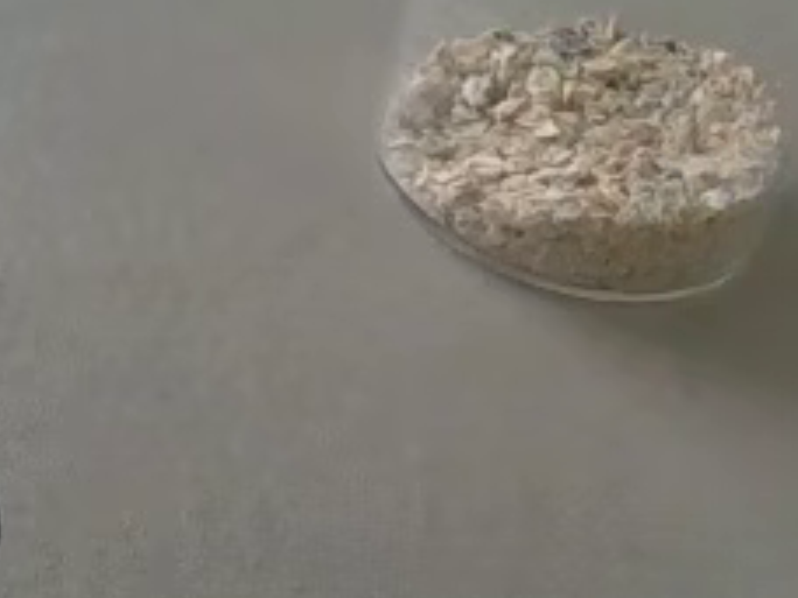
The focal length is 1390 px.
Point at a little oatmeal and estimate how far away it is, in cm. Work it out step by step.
Pixel: (586, 152)
Opposite edges: (398, 101), (762, 200)
Span in the image = √((762 − 398)² + (200 − 101)²) = 377 px
Actual span ≈ 5.9 cm
Depth = focal length × actual span ÷ span in the image = 1390 × 5.9 ÷ 377 = 21.8 cm
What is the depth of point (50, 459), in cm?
16.1
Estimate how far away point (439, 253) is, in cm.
20.0
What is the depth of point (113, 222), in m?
0.191
